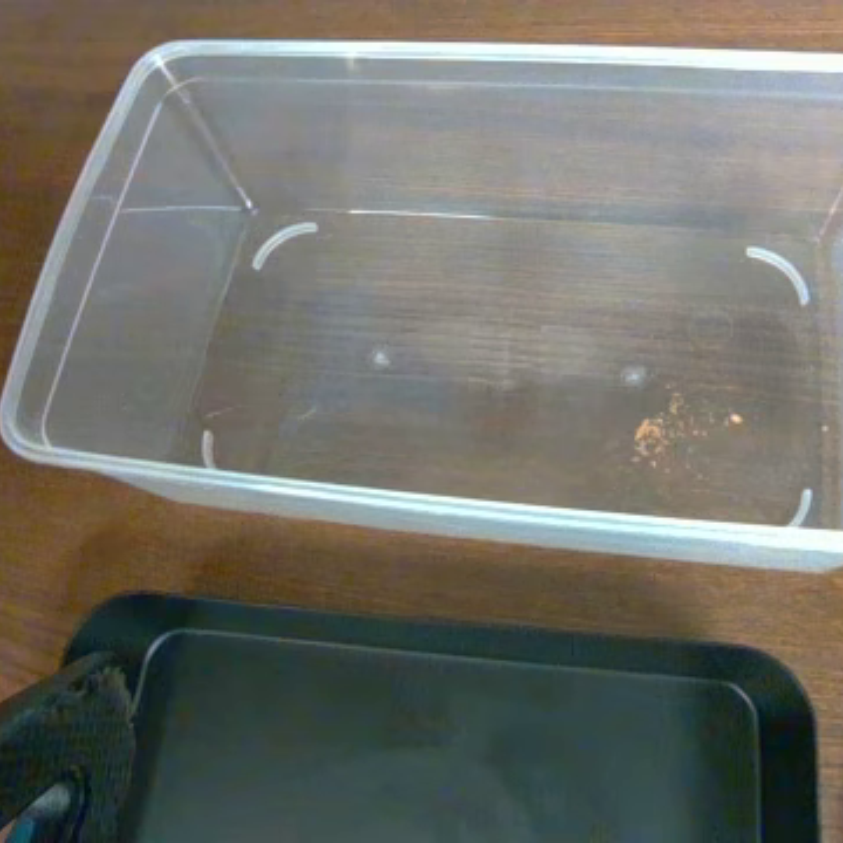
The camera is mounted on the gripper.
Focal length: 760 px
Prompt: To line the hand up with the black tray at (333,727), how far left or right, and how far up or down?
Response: Left 6.8 centimeters / down 16.7 centimeters.

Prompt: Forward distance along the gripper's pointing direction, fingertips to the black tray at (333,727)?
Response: 14.5 centimeters.

